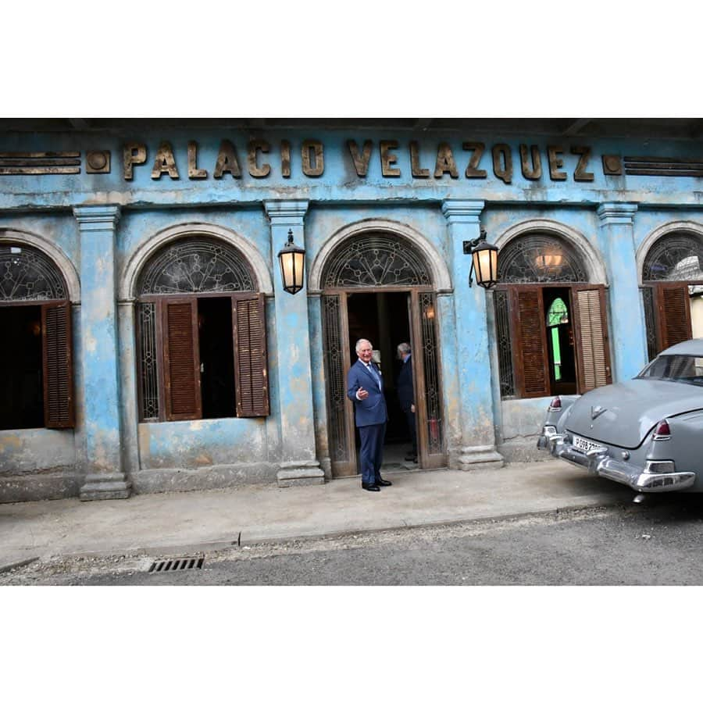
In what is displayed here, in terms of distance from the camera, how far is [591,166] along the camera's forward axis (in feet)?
28.1

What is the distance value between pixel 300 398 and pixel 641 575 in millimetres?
4522

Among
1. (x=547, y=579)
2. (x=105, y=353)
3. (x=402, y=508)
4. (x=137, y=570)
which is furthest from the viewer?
(x=105, y=353)

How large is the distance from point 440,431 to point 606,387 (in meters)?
2.40

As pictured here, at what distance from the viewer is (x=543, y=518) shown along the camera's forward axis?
5.64 meters

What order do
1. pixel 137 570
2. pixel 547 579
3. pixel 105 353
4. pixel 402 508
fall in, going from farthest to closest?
pixel 105 353 → pixel 402 508 → pixel 137 570 → pixel 547 579

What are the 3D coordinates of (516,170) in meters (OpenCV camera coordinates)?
(2.45, -2.68, 8.31)

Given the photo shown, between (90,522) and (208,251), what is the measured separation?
374 centimetres

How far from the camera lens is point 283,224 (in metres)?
7.65

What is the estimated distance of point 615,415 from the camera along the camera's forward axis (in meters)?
5.62

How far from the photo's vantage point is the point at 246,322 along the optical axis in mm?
7582

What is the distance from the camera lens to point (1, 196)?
7.31 metres

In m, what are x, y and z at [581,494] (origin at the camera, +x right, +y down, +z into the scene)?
(2.52, 1.57, 6.14)

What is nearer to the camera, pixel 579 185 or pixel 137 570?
pixel 137 570

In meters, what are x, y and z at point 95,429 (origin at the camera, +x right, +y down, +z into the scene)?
(-3.27, 0.99, 7.18)

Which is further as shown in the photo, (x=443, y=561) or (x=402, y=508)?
(x=402, y=508)

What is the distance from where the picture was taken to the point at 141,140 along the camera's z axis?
7.59 m

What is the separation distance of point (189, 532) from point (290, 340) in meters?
2.88

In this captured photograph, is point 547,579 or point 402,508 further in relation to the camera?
point 402,508

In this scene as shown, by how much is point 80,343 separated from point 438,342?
4.87 m

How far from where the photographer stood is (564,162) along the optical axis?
8469 mm

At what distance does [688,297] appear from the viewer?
8.77 metres

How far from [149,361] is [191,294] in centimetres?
106
